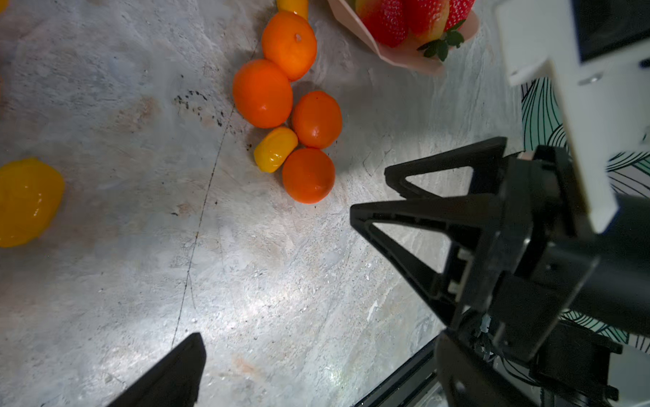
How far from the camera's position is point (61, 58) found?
0.129 metres

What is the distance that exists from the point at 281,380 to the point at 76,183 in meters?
0.197

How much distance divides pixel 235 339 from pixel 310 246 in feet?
0.296

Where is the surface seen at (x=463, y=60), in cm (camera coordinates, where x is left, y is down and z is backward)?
(-21.3, -20.6, -37.9)

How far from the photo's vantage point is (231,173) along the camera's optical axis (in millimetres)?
181

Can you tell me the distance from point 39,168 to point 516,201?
216 millimetres

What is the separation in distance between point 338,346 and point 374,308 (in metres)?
0.056

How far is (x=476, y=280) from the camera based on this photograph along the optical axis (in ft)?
0.354

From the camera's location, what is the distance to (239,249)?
0.185m

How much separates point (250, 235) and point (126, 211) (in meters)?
0.079

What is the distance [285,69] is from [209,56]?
54 mm

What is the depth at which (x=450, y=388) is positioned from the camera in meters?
0.085

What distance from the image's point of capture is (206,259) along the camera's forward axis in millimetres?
172

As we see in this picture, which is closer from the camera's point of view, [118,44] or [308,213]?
[118,44]

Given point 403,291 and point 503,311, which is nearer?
point 503,311

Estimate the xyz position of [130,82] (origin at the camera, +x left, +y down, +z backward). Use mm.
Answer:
(119, -69, -146)

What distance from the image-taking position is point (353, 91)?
25.0cm

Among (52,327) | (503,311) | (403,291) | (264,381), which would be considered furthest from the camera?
(403,291)

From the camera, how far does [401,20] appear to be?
220 mm

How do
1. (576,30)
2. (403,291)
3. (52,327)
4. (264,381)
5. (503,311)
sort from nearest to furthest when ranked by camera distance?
(576,30) → (503,311) → (52,327) → (264,381) → (403,291)

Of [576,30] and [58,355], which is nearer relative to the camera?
[576,30]

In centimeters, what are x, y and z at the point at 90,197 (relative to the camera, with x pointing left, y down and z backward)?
(13.4, -0.3, -13.6)

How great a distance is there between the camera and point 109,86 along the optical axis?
140mm
